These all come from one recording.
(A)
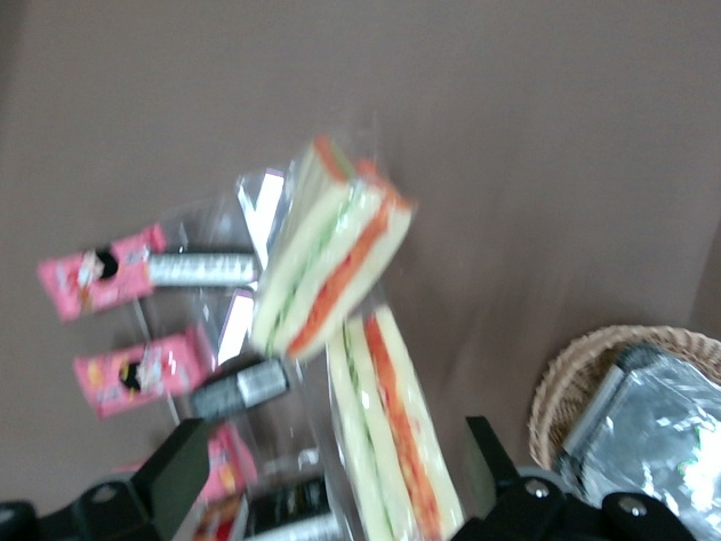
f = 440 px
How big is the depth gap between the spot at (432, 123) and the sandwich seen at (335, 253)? It's 0.224 m farther away.
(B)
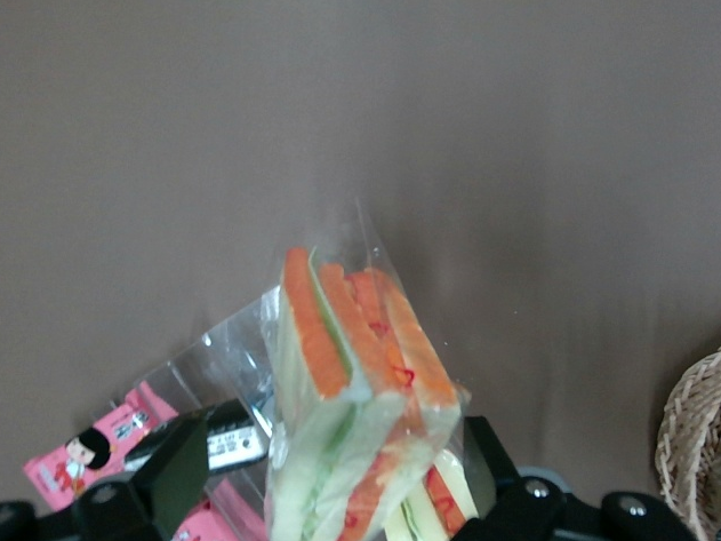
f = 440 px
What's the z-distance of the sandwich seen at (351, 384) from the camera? Approximately 0.121 m.
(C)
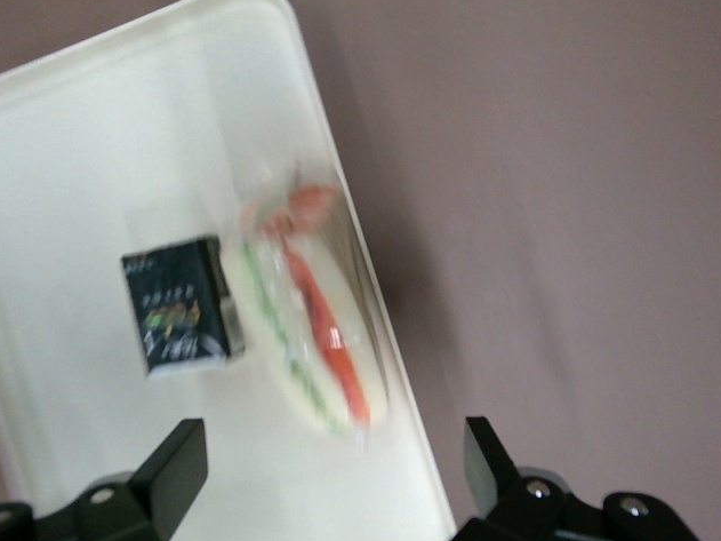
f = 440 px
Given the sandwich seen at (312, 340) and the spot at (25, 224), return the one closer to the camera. The sandwich seen at (312, 340) is closest.
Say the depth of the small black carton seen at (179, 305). Somewhere near 0.252 m.
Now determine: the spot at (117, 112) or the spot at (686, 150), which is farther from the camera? The spot at (117, 112) is further.
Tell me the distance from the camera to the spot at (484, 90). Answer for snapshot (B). That's 0.361 m.
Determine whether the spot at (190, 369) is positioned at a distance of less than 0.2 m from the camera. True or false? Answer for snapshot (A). false
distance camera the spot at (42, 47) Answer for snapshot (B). Roughly 0.372 m.
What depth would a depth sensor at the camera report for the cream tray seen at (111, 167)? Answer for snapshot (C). 0.285 m.
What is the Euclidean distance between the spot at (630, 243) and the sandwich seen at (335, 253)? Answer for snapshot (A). I get 0.386 m.
